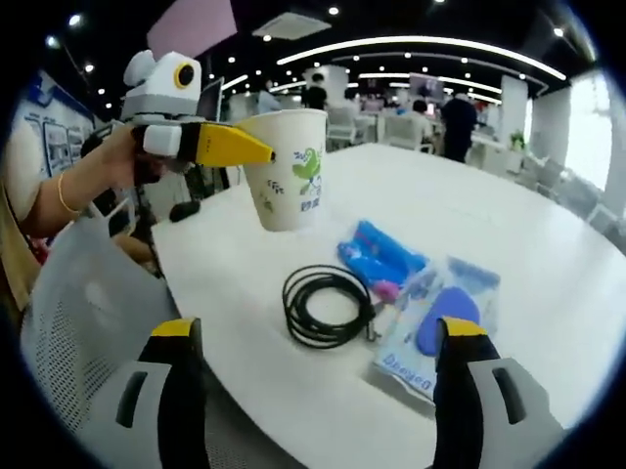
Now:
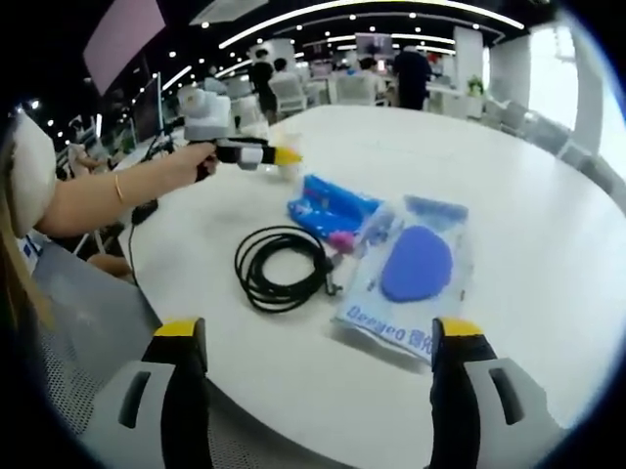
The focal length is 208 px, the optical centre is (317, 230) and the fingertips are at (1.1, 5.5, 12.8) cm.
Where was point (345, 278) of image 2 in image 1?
[385, 327]
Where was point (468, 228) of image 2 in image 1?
[498, 294]
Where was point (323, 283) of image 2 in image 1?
[364, 328]
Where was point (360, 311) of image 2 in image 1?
[395, 359]
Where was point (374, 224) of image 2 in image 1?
[418, 280]
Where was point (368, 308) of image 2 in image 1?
[402, 358]
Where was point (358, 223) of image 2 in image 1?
[403, 276]
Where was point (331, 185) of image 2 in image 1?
[382, 233]
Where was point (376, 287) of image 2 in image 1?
[411, 340]
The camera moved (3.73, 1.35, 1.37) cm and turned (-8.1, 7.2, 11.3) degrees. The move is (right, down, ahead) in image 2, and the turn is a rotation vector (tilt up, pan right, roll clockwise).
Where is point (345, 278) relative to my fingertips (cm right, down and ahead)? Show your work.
Match in image 1: (385, 327)
Lens distortion: too large to triangulate
Estimated depth ≈ 22.3 cm
Right of the camera ≈ 3.1 cm
Down from the camera ≈ 5.3 cm
From the fingertips = (right, down, depth) - fingertips = (3.1, 5.3, 22.3) - (1.1, 5.5, 12.8) = (2.0, -0.2, 9.5) cm
Would the fingertips close on that exact spot? no
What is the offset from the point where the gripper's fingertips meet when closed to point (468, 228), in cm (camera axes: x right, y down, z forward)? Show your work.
Match in image 1: (498, 294)
Lens distortion: too large to triangulate
Estimated depth ≈ 22.0 cm
Right of the camera ≈ 19.8 cm
Down from the camera ≈ -0.3 cm
From the fingertips = (right, down, depth) - fingertips = (19.8, -0.3, 22.0) - (1.1, 5.5, 12.8) = (18.7, -5.8, 9.2) cm
Would the fingertips close on that exact spot? no
